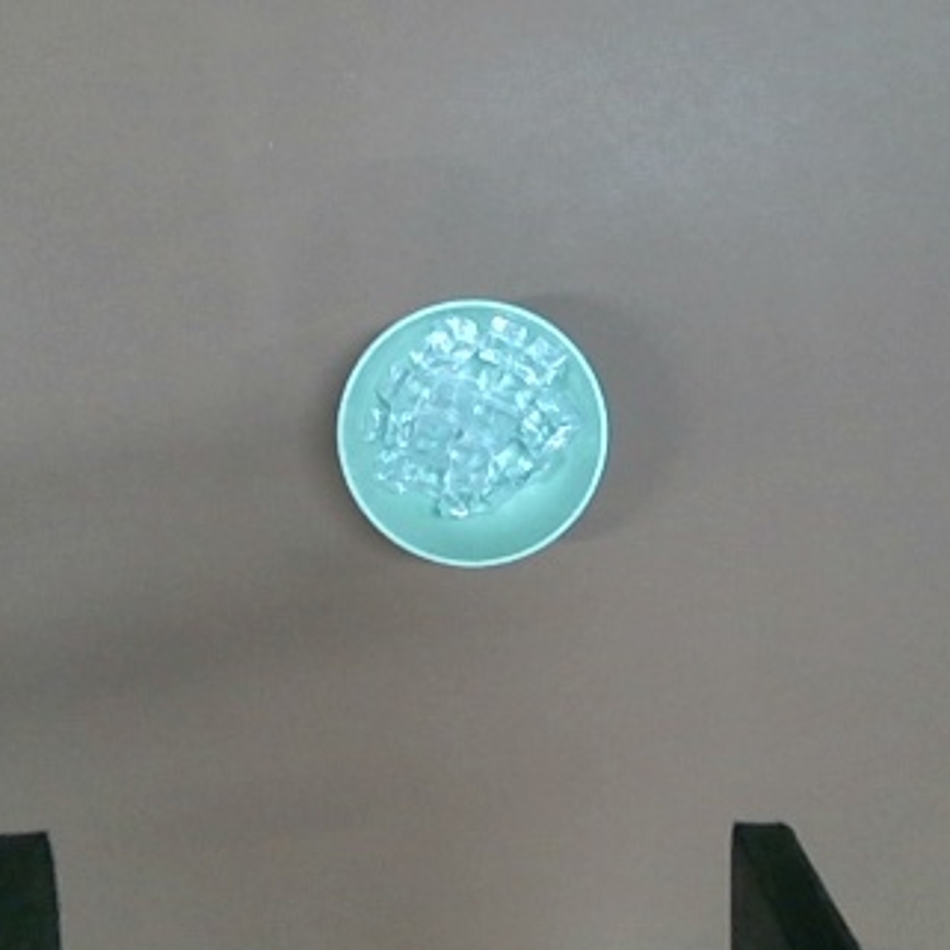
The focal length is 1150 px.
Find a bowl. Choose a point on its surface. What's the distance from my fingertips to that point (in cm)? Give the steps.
Where the fingertips would meet: pixel (396, 847), depth ≈ 16.4 cm
Bowl: pixel (362, 439), depth ≈ 59.2 cm
Forward = object depth - fingertip depth = 59.2 - 16.4 = 42.8 cm
Right of the fingertips ≈ -4.5 cm
Down from the fingertips ≈ -5.5 cm
Total distance = sqrt(forward^2 + right^2 + down^2) = sqrt(42.8^2 + (-4.5)^2 + (-5.5)^2) = 43.4 cm
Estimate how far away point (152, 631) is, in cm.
64.2
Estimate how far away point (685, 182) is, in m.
0.60
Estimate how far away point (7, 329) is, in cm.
61.8
